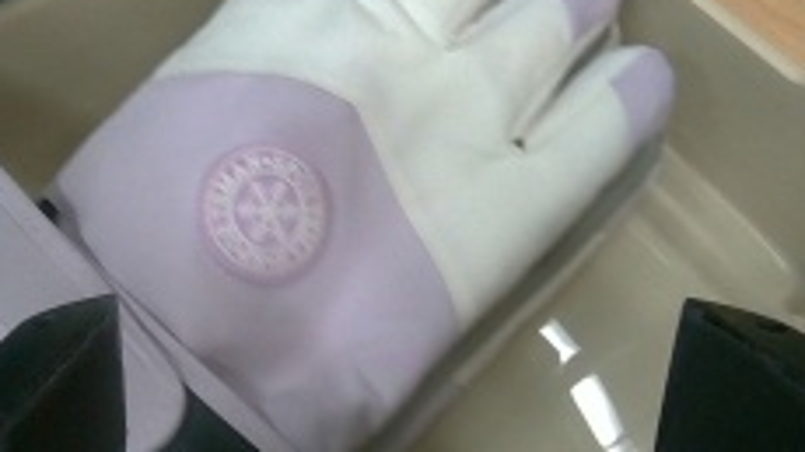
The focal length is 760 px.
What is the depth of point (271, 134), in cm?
16.6
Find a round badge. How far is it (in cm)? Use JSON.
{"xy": [264, 208], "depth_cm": 16.3}
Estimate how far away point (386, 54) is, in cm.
17.8
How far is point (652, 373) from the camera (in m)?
0.216
